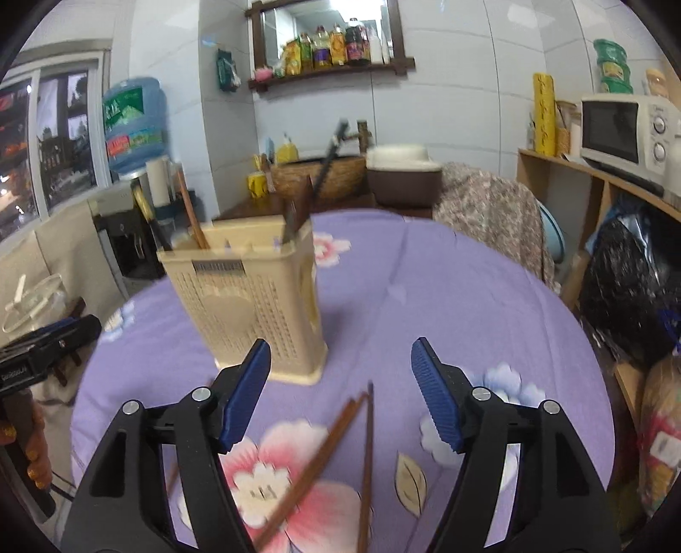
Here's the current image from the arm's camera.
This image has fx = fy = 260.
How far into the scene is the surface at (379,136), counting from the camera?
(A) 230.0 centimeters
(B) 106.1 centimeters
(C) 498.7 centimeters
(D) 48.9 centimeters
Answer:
(B)
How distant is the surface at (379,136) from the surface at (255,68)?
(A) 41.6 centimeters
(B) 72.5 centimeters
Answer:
(B)
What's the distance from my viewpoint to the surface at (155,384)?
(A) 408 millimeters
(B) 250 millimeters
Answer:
(B)
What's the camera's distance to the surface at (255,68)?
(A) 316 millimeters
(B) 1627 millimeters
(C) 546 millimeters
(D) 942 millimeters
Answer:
(D)
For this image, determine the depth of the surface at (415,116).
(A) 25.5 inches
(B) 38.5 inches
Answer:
(B)
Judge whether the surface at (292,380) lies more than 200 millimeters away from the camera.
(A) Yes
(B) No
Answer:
(A)
